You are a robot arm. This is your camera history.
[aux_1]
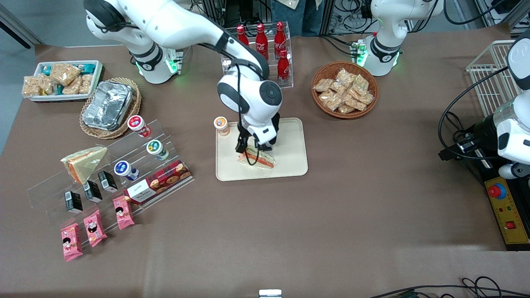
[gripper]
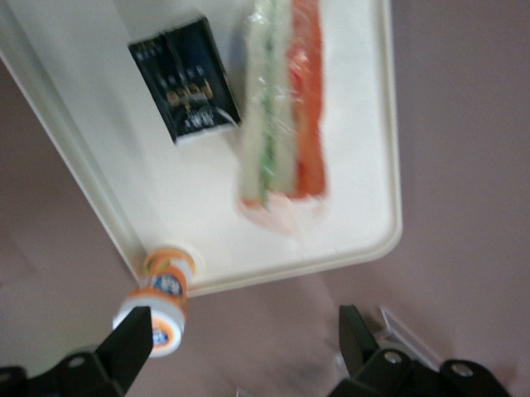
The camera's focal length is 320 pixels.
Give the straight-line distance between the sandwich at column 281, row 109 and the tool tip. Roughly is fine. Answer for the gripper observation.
12 cm
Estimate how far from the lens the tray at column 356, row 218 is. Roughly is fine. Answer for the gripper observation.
31 cm
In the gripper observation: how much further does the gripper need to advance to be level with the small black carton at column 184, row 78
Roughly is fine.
8 cm
